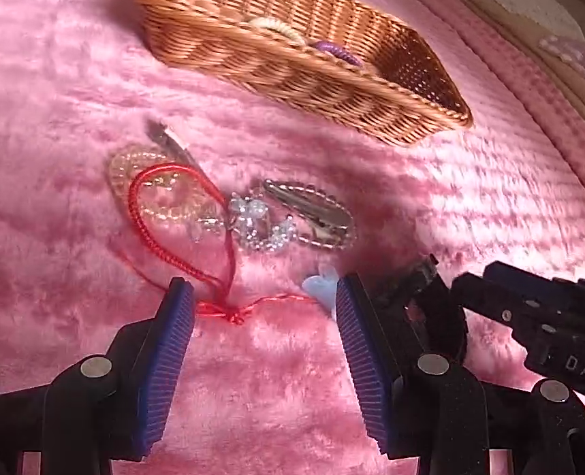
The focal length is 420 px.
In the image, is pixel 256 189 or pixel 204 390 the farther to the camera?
pixel 256 189

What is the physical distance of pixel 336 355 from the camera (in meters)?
0.20

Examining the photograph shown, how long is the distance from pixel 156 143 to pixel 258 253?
86 millimetres

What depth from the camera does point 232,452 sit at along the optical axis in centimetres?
14.6

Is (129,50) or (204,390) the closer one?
(204,390)

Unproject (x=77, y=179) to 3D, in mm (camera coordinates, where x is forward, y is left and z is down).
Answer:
(185, 105, -26)

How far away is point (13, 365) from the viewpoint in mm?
125

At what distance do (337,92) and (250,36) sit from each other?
0.08 meters

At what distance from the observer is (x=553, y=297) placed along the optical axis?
8.34 inches

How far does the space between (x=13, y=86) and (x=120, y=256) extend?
0.435 ft

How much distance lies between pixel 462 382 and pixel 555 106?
0.94m

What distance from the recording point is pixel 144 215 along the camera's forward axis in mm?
195

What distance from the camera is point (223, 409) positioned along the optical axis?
0.16m

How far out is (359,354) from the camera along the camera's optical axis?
3.88 inches

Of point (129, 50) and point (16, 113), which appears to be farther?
point (129, 50)

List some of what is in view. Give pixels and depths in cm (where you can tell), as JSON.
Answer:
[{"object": "silver hair clip", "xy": [308, 202], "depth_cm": 24.8}, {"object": "red cord bracelet", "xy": [178, 222]}]

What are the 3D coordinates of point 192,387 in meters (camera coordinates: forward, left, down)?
(0.156, 0.038, 0.060)

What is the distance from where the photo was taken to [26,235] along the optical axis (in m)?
0.16
